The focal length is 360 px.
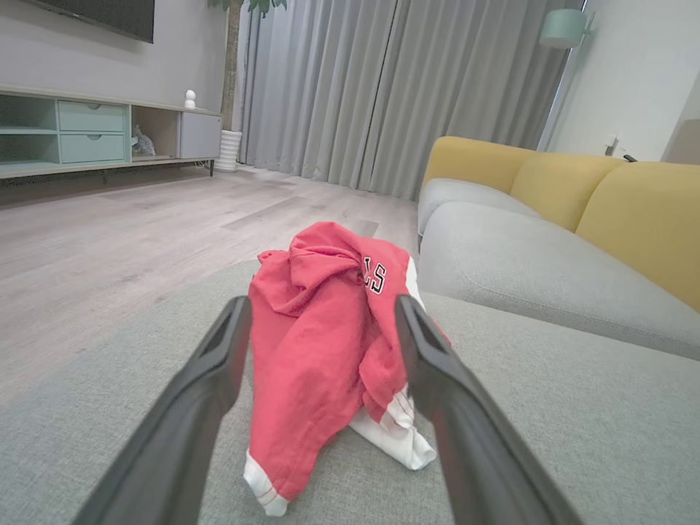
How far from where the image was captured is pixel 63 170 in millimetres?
1579

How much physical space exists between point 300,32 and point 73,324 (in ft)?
11.621

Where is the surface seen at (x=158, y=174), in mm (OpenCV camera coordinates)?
(-1415, -654, 2554)

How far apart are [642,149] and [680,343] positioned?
5.214ft

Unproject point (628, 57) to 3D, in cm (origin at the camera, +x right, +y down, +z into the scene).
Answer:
(162.7, -119.9, 217.5)

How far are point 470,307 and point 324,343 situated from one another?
29.4 cm

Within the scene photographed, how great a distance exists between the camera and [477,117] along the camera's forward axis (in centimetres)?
343.1

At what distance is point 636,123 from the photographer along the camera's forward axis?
191.9cm

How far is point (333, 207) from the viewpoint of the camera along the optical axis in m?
2.672

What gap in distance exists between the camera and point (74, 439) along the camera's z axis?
0.195 meters

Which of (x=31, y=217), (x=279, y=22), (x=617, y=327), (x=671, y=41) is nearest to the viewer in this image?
(x=617, y=327)

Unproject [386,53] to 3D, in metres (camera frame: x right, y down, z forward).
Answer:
(0.331, -1.934, 3.391)

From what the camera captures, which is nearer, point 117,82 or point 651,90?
point 651,90

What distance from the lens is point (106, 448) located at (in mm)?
193

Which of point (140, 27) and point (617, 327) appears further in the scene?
point (140, 27)

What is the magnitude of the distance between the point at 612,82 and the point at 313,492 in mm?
2929

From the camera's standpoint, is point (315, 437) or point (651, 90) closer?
point (315, 437)

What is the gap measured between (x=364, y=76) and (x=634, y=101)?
2218 mm

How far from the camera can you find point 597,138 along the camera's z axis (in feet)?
7.604

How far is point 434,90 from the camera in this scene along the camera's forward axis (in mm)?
3426

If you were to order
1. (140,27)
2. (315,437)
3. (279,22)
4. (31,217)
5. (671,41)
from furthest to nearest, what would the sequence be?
1. (279,22)
2. (140,27)
3. (671,41)
4. (31,217)
5. (315,437)

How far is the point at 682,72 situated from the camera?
1.650 m

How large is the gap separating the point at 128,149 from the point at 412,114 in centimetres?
253.1
